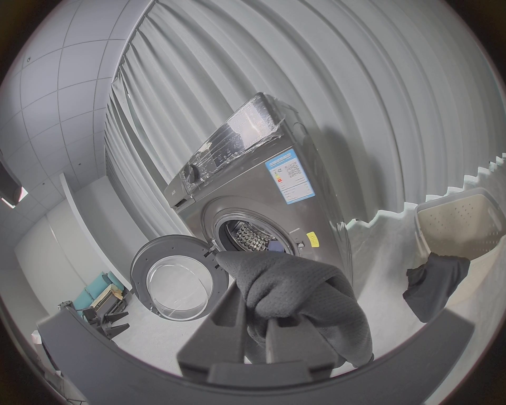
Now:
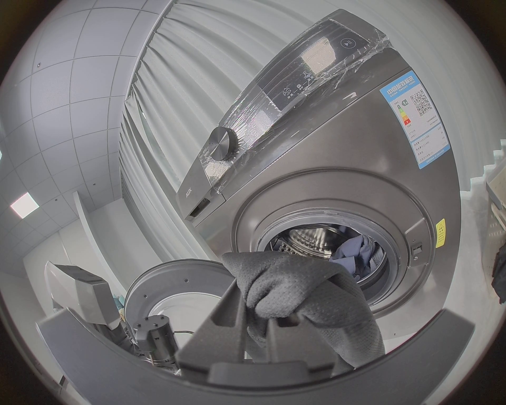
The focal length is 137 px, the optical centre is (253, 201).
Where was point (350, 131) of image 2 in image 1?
[250, 181]
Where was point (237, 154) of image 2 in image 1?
[200, 181]
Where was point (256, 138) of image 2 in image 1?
[208, 175]
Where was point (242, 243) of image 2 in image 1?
[207, 225]
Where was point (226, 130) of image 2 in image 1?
[193, 167]
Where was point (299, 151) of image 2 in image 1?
[228, 186]
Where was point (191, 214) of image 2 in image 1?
[175, 205]
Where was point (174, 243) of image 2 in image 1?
[159, 220]
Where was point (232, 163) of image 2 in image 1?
[197, 185]
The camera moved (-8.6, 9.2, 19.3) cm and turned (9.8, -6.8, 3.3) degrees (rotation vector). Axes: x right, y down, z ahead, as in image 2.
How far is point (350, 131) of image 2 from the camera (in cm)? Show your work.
In image 1: (250, 181)
Lens distortion: too large to triangulate
Estimated depth ≈ 13.4 cm
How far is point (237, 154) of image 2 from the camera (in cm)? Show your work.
In image 1: (200, 181)
Lens distortion: small
Corrected for the turn = (200, 181) rotated by (-9.8, 6.8, -3.3) degrees = (218, 207)
Parallax in y = 207 - 154 = 53 px
Pixels from centre = 207 - 201 = 6 px
Depth = (focal length * move down - pixels from centre * move ahead) / parallax = (137 * 9.2 - 6 * 19.3) / 53 = (1260.4 - 115.8) / 53 = 1144.6 / 53 = 21.6 cm
